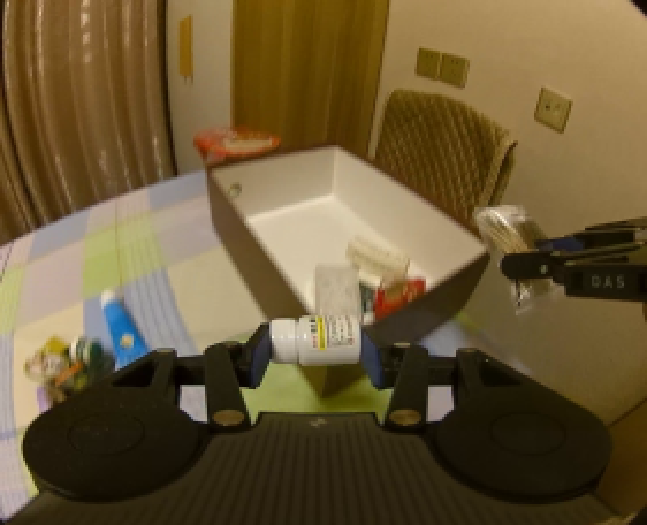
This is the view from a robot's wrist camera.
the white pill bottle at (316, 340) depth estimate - 13.2 cm.
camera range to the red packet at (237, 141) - 54.2 cm.
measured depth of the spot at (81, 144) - 99.9 cm.
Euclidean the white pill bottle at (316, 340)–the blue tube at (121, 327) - 28.7 cm.
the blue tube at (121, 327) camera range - 29.6 cm.
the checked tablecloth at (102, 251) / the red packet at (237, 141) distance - 32.4 cm.
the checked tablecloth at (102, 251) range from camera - 41.2 cm.
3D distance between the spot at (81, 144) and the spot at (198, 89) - 75.0 cm.
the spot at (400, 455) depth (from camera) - 4.8 cm.
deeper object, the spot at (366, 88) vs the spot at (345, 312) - The spot at (366, 88).
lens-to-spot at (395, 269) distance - 37.5 cm.
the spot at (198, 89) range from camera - 77.8 cm.
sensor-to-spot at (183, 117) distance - 101.2 cm.
